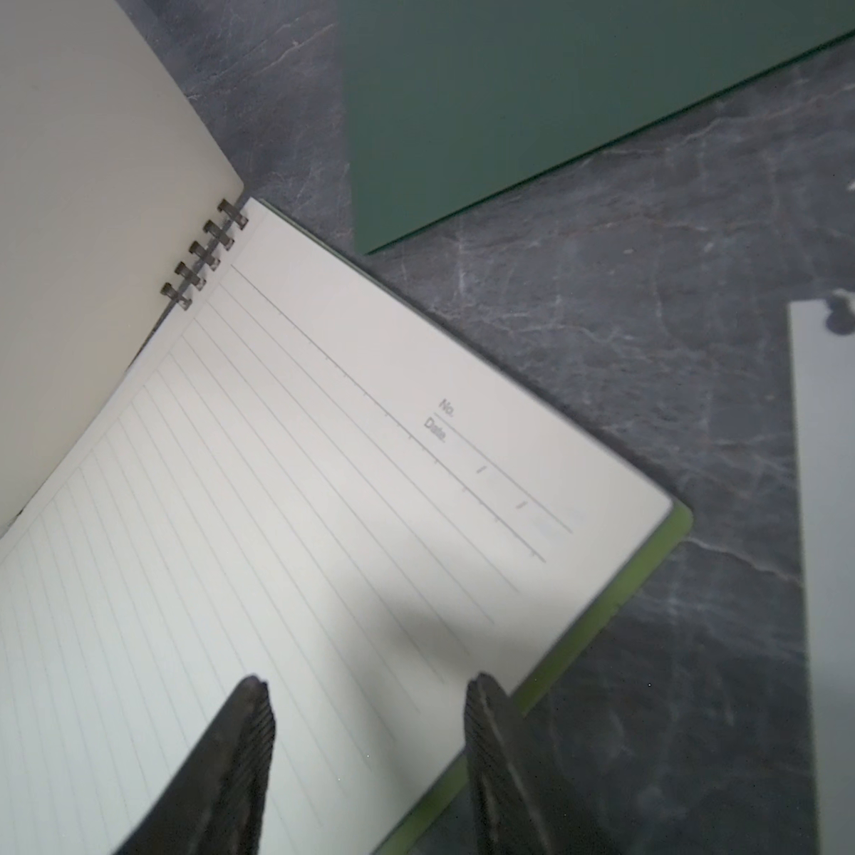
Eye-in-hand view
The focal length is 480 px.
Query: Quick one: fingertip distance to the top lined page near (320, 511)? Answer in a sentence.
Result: The gap from the gripper tips to the top lined page near (320, 511) is around 50 millimeters.
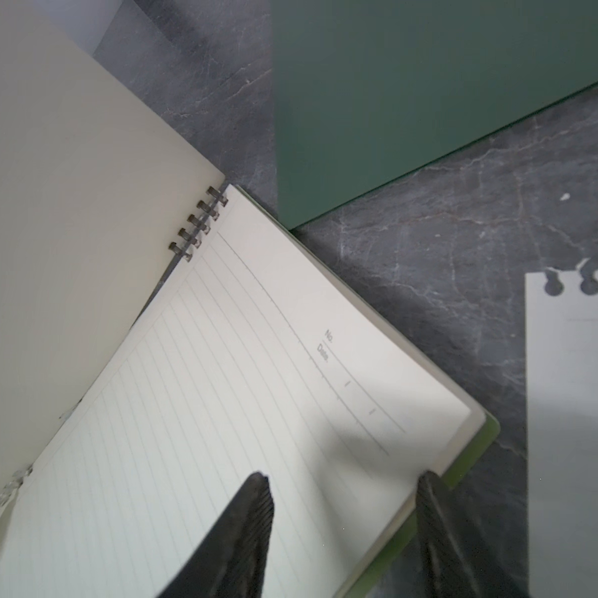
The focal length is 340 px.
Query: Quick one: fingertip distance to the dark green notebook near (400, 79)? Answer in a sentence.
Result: The gap from the gripper tips to the dark green notebook near (400, 79) is around 173 millimeters.
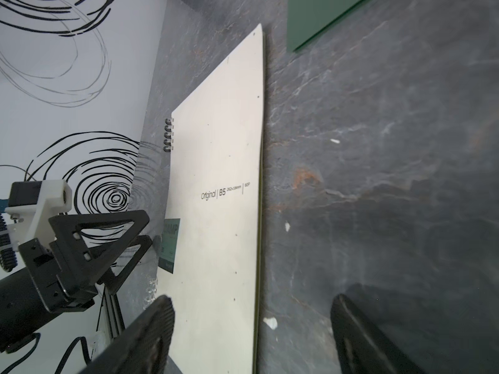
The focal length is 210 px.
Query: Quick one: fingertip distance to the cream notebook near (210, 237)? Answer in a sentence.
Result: The gap from the gripper tips to the cream notebook near (210, 237) is around 96 millimeters.
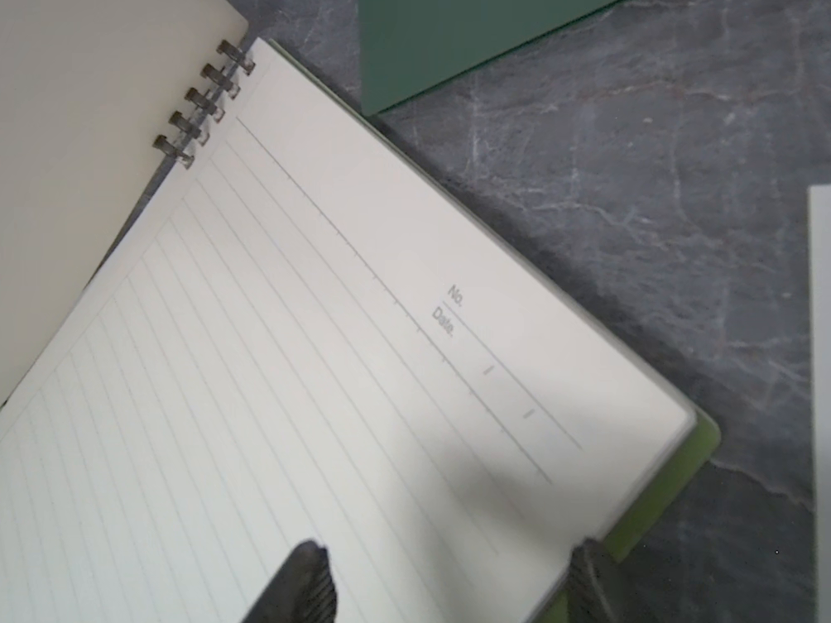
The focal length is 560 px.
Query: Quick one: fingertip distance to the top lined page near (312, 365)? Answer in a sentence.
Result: The gap from the gripper tips to the top lined page near (312, 365) is around 64 millimeters.
